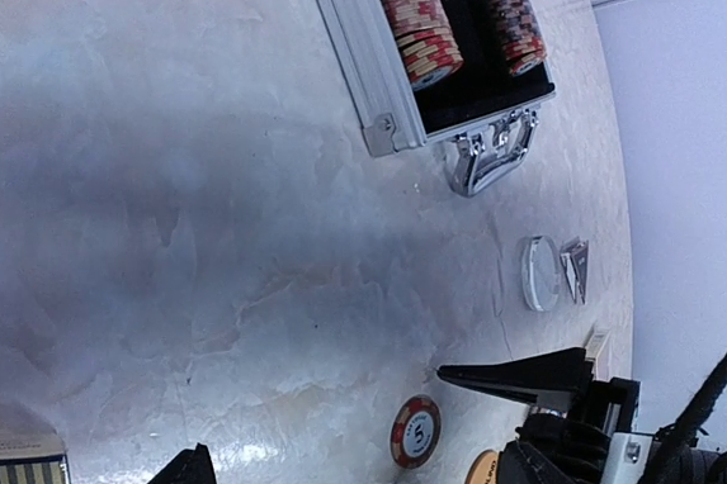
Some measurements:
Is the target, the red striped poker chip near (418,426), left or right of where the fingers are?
Right
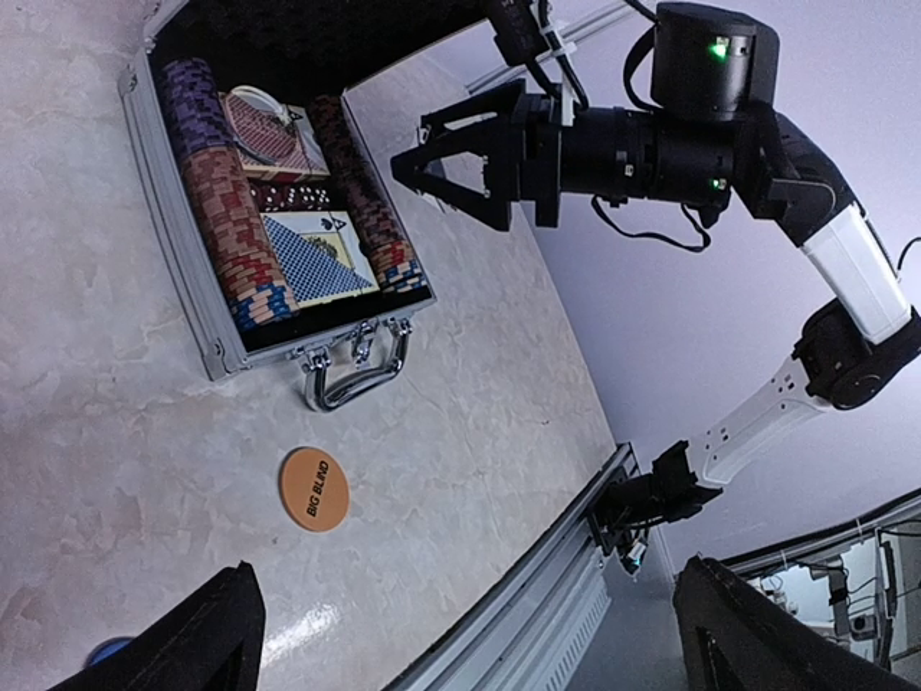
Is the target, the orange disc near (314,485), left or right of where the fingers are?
Left
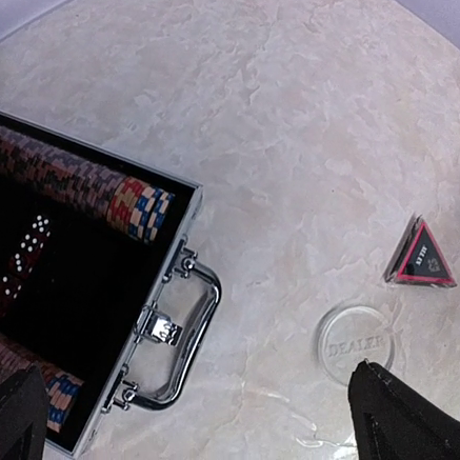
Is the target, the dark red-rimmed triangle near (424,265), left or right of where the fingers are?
Right
